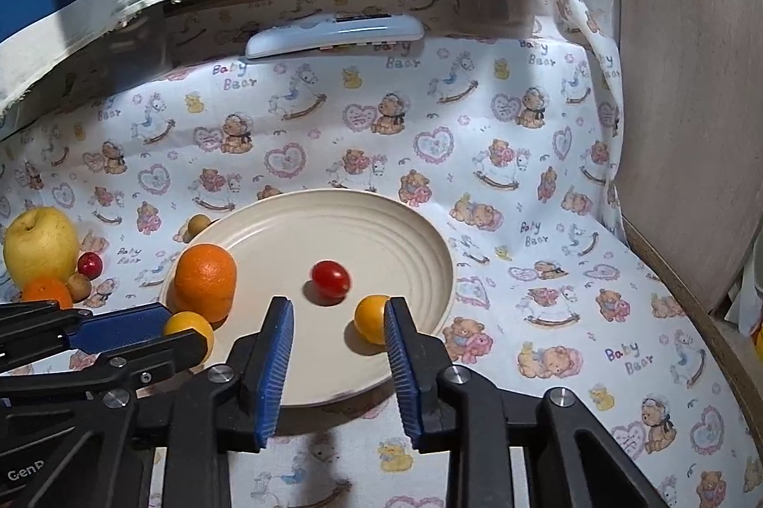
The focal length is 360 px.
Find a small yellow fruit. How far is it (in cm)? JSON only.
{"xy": [369, 314], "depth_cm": 18.6}
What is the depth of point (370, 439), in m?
0.149
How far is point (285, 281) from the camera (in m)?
0.245
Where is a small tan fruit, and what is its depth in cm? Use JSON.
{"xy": [80, 288], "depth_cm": 24.3}
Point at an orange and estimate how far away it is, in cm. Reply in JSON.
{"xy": [205, 270], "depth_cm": 20.0}
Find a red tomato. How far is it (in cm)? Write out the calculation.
Position in the image: (330, 278)
Edge pixels: (315, 264), (345, 294)
Apparent span = √((345 - 315)² + (294 - 264)²) = 42 px
Actual span ≈ 2.7 cm
Depth = focal length × actual span / apparent span = 360 × 2.7 / 42 = 23.1 cm
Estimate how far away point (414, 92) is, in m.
0.275
